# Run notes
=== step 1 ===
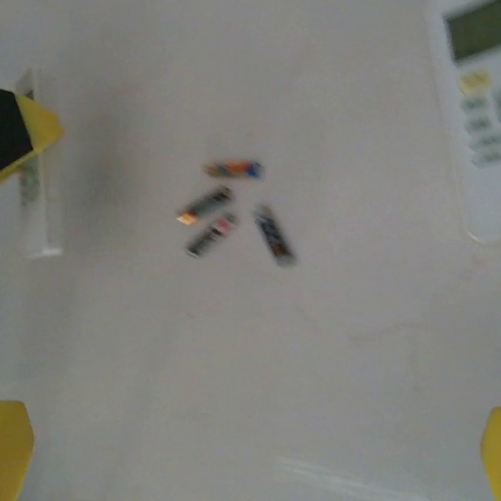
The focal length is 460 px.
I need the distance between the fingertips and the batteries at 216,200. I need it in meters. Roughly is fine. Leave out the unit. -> 0.24
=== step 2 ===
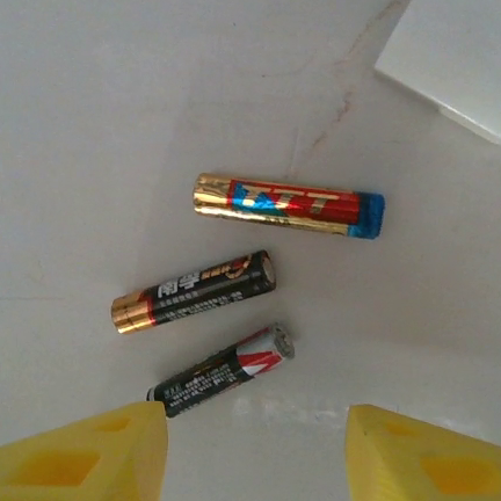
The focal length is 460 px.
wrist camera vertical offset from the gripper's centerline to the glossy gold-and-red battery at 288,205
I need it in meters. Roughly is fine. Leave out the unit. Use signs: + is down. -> -0.04
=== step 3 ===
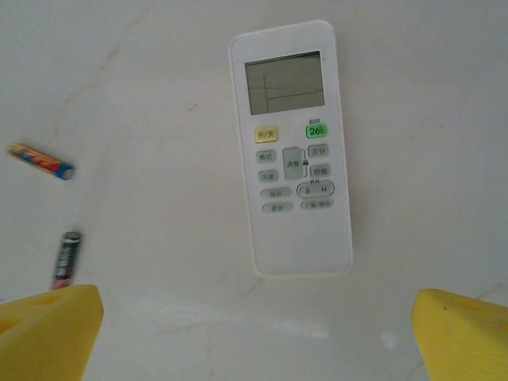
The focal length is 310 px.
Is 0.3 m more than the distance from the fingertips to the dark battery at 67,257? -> Yes.
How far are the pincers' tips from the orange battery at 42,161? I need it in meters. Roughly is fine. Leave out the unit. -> 0.18
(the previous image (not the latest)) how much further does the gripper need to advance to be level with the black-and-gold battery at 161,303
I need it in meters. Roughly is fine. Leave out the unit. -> 0.03
